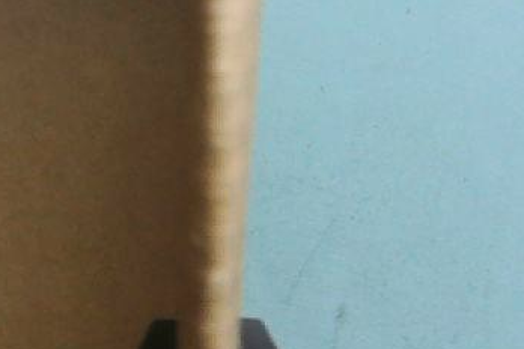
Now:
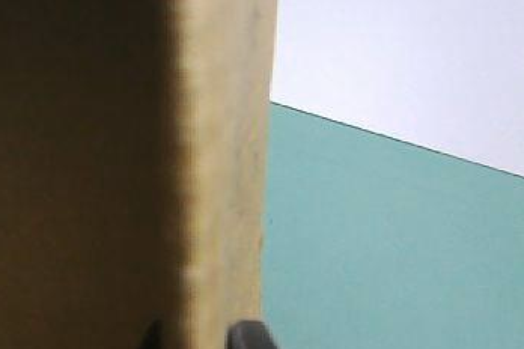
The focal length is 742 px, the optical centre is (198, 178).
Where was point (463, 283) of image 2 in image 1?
out of view
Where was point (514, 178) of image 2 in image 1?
out of view
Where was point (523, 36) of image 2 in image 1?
out of view
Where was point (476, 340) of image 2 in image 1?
out of view
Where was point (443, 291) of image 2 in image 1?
out of view
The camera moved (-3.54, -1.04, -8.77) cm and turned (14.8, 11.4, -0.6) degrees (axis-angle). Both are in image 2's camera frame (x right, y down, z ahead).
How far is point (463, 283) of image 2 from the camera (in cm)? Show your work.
Same point in image 1: out of view, so can't triangulate
Estimated depth: about 63.9 cm
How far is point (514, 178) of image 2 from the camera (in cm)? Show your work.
Same point in image 1: out of view, so can't triangulate
Estimated depth: about 73.5 cm
